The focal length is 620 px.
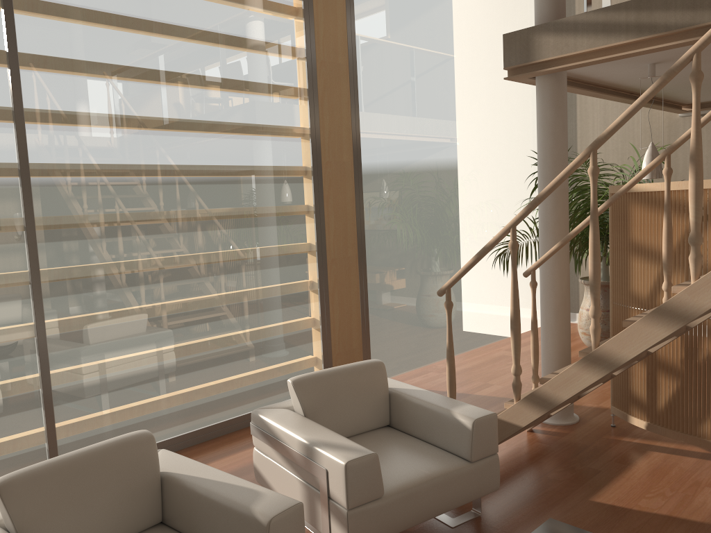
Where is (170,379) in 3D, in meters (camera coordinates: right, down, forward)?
(-1.24, 0.75, 4.12)

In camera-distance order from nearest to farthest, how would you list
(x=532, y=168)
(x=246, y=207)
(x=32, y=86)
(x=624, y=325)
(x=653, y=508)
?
(x=624, y=325) → (x=653, y=508) → (x=32, y=86) → (x=246, y=207) → (x=532, y=168)

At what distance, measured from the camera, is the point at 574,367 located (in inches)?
115

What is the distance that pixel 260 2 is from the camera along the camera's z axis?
14.8ft

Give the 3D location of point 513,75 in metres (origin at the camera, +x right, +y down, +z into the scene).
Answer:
(1.07, -1.29, 4.15)

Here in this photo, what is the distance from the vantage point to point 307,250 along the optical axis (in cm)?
491

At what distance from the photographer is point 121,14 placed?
3.80 meters

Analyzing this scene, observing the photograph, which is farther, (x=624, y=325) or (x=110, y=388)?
(x=110, y=388)

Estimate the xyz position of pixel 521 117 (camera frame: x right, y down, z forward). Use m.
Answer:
(1.92, -1.72, 7.11)

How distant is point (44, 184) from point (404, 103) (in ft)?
10.7

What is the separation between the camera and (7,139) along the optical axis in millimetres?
3402

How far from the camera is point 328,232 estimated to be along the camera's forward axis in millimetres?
5053

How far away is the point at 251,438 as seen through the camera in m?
4.34

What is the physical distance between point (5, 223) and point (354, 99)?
2.89 m

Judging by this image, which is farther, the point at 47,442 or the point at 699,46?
the point at 47,442

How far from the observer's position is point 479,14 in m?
6.46

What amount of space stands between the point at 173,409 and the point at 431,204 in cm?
314

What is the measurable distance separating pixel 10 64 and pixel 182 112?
3.43 feet

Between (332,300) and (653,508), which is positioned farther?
(332,300)

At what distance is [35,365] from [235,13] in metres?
2.69

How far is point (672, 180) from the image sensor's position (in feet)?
22.1

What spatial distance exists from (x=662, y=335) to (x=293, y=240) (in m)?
2.88

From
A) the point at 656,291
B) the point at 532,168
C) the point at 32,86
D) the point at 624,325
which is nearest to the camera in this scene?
the point at 624,325
